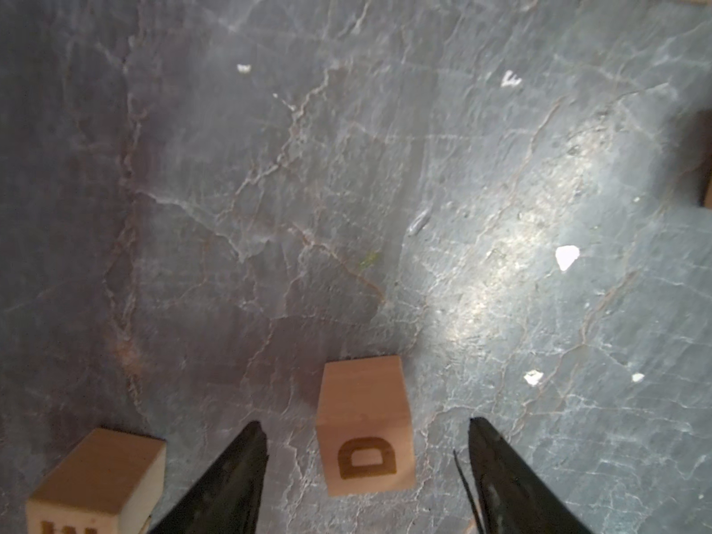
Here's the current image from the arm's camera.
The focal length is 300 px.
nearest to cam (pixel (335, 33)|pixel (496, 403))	pixel (335, 33)
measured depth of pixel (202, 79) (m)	0.09
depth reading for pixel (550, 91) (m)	0.09
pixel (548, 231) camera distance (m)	0.10
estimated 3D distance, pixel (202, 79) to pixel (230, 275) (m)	0.06
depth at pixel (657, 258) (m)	0.11
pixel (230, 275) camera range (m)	0.11
